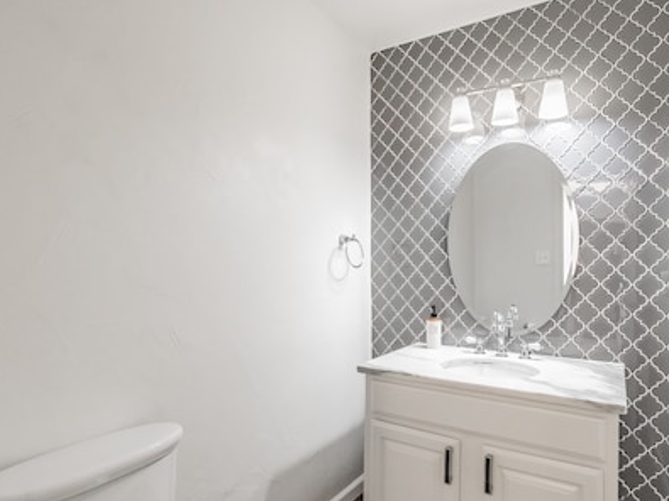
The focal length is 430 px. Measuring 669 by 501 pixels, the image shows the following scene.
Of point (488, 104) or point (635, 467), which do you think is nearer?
point (635, 467)

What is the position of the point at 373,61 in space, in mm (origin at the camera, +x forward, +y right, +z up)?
(2494, 239, 1065)

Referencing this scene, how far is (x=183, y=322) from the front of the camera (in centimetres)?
150

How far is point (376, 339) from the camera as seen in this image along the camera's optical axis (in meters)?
2.41

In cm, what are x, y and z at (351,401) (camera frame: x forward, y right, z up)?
(226, 10, -82)

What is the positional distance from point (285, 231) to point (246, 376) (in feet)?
2.07

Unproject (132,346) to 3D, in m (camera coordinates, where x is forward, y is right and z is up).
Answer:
(1.35, -0.59, -0.29)

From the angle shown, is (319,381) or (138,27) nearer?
(138,27)

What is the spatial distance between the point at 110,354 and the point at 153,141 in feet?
2.15

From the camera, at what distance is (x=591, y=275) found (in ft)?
5.81

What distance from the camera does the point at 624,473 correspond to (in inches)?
63.9

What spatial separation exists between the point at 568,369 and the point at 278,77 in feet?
5.66

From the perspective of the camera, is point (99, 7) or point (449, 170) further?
point (449, 170)

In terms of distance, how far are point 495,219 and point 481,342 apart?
0.60 m

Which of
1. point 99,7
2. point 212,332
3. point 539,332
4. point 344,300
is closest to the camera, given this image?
point 99,7

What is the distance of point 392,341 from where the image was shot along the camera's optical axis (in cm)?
236

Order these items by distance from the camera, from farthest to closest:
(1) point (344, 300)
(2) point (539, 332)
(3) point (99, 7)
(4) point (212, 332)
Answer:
(1) point (344, 300) → (2) point (539, 332) → (4) point (212, 332) → (3) point (99, 7)

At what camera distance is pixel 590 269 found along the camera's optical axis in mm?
1774

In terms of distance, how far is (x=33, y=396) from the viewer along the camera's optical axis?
113cm

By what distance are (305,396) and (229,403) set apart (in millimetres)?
446

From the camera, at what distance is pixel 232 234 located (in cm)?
168

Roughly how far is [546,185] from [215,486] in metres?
1.83

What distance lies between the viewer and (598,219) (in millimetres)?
1764
